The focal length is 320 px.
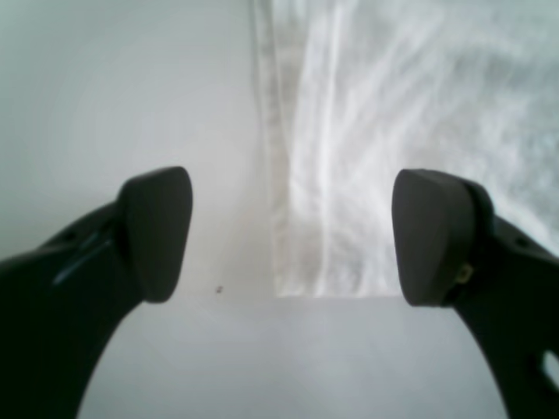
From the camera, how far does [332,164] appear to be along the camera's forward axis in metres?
0.165

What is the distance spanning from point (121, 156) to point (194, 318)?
9.9 centimetres

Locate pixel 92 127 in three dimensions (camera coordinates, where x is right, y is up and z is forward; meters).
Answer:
(-0.108, 0.048, 0.191)

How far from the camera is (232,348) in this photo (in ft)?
0.467

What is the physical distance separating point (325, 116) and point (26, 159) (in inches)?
6.85

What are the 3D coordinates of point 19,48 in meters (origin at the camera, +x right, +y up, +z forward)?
(-0.174, 0.109, 0.221)

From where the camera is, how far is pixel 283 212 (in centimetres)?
15.9

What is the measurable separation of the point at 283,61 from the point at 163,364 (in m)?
0.171

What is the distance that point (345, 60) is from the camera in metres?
0.182

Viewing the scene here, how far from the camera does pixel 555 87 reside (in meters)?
0.164

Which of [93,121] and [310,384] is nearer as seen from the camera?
[310,384]

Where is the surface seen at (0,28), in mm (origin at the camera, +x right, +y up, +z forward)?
(-195, 127, 230)

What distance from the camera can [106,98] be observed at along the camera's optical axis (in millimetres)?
196

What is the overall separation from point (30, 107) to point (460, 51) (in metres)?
0.260

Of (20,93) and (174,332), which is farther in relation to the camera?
(20,93)

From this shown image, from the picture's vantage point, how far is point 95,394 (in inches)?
5.84

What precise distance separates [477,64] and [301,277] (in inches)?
6.15

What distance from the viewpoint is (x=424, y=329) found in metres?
0.133

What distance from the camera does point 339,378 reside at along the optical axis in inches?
5.20

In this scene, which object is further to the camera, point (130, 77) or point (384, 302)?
point (130, 77)

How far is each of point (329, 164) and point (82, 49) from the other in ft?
0.589
